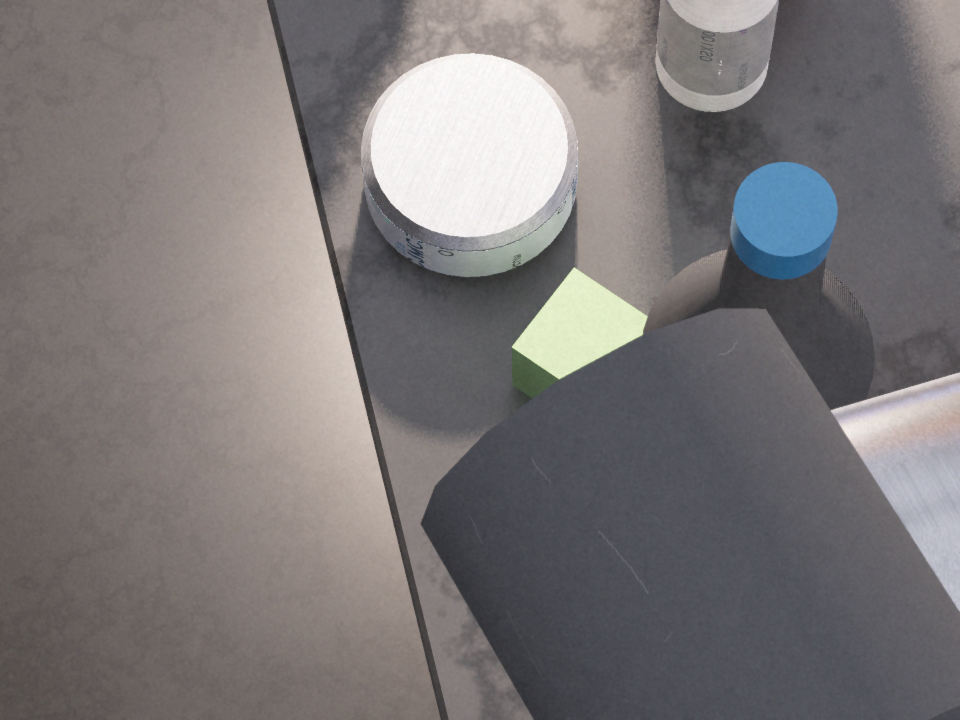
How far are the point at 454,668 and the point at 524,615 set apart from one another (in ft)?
1.472

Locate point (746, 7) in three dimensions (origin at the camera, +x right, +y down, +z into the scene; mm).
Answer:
(101, -133, 1139)

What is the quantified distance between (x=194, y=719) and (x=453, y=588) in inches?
26.66

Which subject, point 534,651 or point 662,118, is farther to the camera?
point 662,118

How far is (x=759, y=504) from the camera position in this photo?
0.673m

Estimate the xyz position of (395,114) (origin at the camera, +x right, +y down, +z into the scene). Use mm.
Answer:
(-33, -96, 1180)

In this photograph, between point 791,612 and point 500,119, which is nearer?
point 791,612

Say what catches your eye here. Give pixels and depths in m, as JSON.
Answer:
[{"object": "can", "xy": [470, 165], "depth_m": 1.171}]

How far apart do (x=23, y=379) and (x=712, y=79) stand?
2.586ft

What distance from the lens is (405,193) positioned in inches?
45.95

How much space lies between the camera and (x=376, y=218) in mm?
1187

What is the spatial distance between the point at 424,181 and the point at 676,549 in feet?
1.693

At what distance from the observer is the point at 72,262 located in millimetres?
1900

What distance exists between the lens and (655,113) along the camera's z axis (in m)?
1.217

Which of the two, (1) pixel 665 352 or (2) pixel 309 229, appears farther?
(2) pixel 309 229

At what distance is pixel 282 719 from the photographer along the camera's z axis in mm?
1790

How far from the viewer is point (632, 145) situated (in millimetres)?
1212

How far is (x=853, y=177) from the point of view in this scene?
3.954 feet
